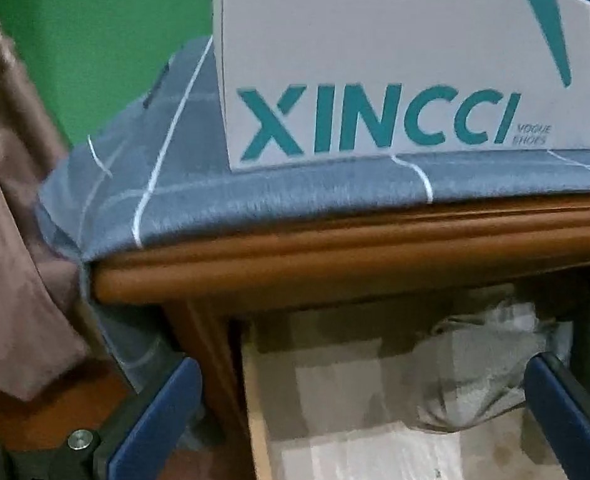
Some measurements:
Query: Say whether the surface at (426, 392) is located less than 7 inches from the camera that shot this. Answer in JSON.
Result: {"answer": false}
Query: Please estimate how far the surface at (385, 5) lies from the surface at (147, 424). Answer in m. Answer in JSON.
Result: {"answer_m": 0.173}
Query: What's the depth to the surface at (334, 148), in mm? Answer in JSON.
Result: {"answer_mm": 189}
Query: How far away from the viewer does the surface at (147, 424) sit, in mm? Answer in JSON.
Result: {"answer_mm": 81}
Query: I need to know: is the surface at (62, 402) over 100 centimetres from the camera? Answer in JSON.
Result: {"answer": false}
